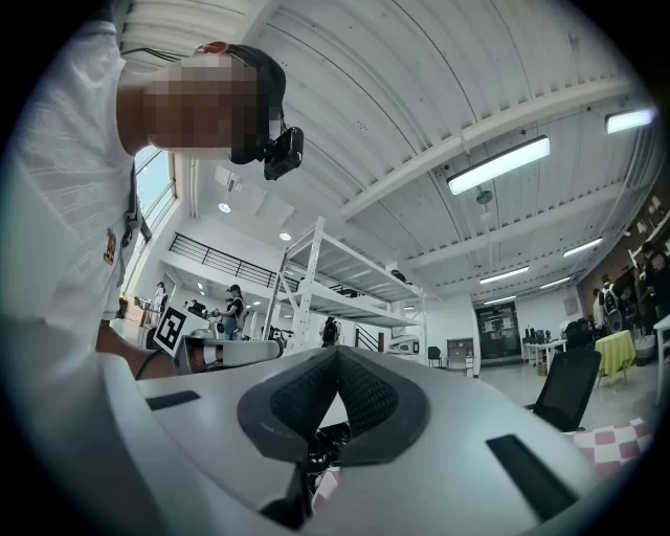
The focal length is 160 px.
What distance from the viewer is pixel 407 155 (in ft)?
4.674

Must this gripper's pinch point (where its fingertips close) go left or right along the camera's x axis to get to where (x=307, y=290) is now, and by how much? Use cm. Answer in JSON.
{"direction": "left", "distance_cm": 16.8}

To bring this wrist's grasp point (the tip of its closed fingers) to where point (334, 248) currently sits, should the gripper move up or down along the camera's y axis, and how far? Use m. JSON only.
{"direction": "up", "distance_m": 0.215}

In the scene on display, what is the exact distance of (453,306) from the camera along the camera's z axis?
468.9 centimetres

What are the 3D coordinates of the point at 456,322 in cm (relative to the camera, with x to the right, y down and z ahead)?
(408.0, 185.2, 441.6)

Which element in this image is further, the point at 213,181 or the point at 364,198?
the point at 213,181

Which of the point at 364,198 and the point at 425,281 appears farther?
the point at 425,281

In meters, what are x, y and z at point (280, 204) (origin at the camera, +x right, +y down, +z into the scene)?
(-1.724, -1.951, 4.480)

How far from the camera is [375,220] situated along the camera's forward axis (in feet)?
7.901

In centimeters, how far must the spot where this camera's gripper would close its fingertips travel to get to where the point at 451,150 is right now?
188.0

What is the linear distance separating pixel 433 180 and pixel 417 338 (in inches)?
80.48

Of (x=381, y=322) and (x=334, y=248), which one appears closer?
(x=334, y=248)

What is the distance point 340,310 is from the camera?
4.938ft

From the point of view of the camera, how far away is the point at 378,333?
6.136 m

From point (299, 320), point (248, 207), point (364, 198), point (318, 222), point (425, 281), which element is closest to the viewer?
point (299, 320)

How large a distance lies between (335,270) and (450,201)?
1.867 metres

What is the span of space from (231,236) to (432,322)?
8716 millimetres

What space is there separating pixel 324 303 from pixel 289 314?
657.6 cm

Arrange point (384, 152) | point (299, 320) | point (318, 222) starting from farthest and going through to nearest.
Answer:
1. point (384, 152)
2. point (318, 222)
3. point (299, 320)

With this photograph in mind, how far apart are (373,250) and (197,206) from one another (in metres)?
6.786

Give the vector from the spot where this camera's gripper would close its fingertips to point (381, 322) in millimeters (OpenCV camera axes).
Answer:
(610, 678, 1891)

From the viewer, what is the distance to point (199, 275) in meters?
4.972

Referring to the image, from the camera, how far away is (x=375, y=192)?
172.7 centimetres

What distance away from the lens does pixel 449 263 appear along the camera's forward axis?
3233mm

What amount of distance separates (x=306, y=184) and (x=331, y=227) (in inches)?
29.92

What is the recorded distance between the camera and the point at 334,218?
2231 millimetres

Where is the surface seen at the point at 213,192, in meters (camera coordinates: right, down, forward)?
(-4.356, -2.696, 4.407)
